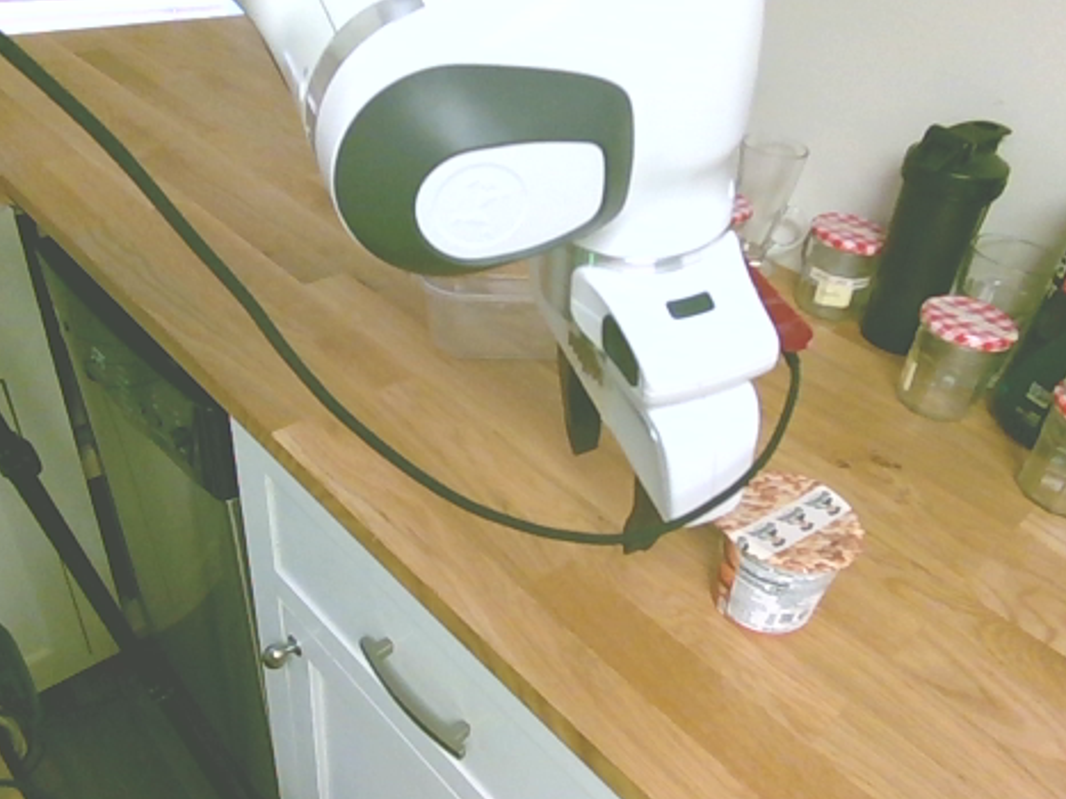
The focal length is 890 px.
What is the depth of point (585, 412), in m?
0.565
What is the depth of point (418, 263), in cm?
33.1
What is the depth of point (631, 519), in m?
0.508
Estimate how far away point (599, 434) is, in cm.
58.6
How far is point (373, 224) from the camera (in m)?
0.319
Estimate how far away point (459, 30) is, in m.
0.298
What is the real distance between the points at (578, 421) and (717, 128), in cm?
25.6
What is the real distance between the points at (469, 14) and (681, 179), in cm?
10.5
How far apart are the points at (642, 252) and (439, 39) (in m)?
0.124
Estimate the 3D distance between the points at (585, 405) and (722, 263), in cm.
18.2
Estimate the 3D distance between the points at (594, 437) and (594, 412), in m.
0.024
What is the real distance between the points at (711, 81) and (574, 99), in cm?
5.8
